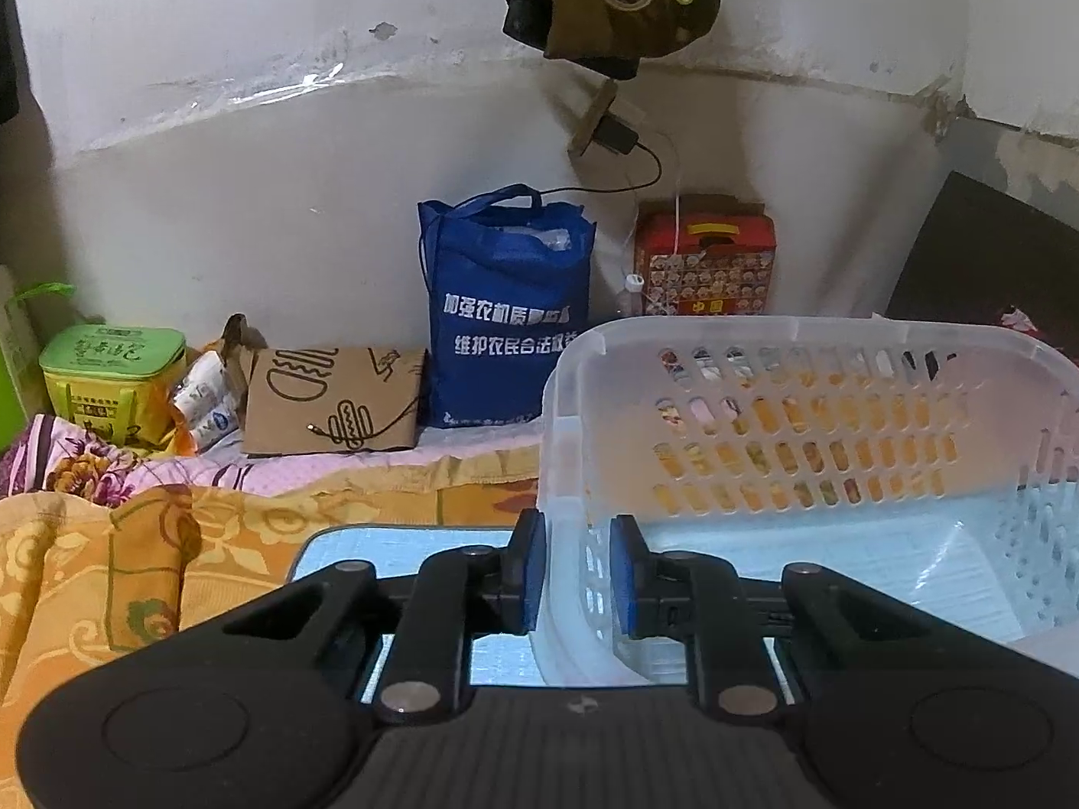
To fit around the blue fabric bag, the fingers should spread 241 millimetres.
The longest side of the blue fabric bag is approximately 367 millimetres.
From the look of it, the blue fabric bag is 808 millimetres from the camera.
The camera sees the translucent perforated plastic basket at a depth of 285 millimetres.
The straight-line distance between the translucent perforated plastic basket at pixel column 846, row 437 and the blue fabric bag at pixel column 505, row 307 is 602 millimetres.
